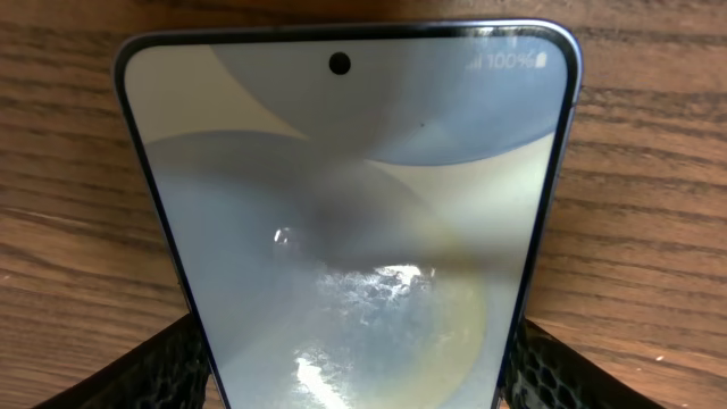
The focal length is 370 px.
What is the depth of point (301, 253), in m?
0.07
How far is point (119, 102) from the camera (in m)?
0.07
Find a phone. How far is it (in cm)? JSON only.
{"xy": [349, 145], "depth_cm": 6.4}
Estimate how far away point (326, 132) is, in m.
0.06
